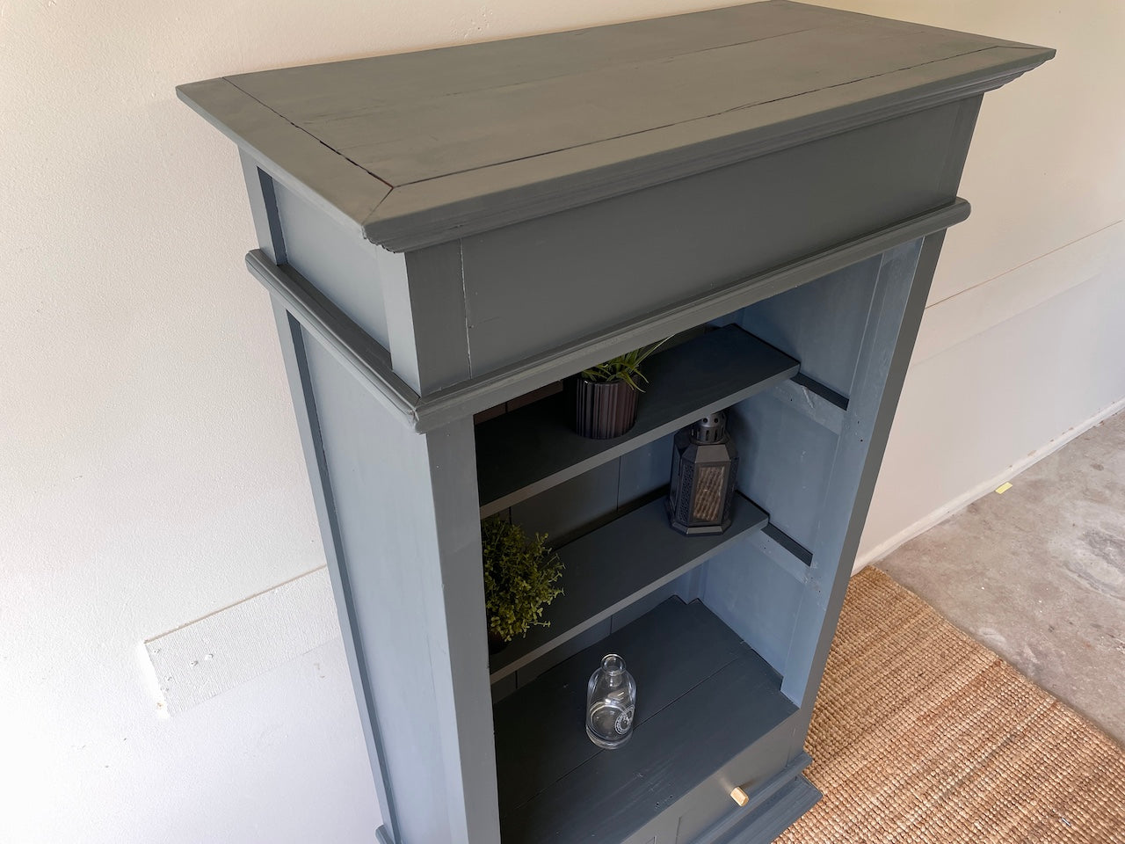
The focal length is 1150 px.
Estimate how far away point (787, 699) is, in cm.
230.3
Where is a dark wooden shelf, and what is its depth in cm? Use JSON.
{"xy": [661, 413], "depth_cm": 179.0}
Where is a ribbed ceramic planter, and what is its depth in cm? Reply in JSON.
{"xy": [601, 408], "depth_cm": 169.8}
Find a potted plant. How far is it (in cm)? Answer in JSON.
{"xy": [517, 581], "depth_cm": 177.5}
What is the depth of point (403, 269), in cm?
122.6
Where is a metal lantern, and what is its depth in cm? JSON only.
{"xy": [702, 476], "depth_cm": 204.1}
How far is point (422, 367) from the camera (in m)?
1.28
